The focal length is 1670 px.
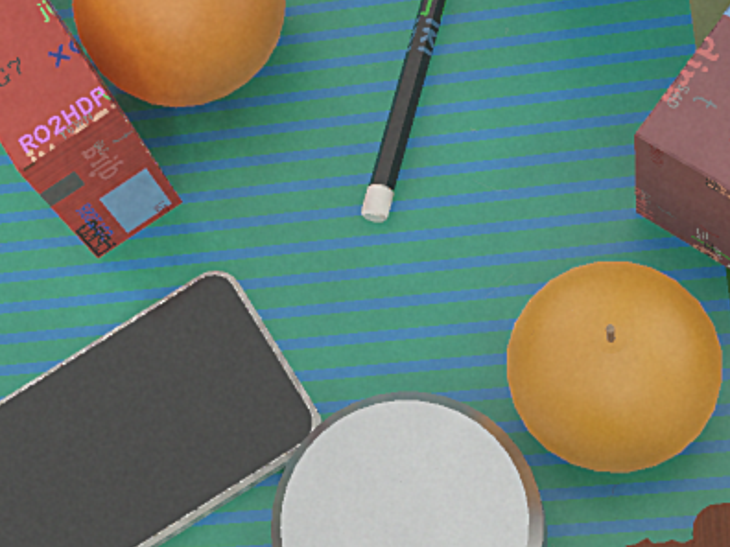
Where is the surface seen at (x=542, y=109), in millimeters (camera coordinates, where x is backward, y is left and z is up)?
(-594, -63, 58)

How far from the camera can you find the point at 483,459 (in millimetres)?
521

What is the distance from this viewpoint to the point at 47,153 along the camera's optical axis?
52.4 centimetres

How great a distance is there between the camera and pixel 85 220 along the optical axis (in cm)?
57.3

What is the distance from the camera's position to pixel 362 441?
52.9 cm

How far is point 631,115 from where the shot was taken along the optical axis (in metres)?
0.588

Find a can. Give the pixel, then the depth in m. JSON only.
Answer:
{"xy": [410, 531], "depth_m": 0.517}

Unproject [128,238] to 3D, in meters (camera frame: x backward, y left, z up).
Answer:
(-0.602, 0.086, 0.013)

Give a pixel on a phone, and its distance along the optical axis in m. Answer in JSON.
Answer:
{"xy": [89, 468], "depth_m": 0.568}

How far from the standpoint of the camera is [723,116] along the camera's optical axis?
20.08 inches

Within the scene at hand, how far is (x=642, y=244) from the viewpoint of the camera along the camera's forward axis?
1.877 ft

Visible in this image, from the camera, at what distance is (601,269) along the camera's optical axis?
0.518 metres
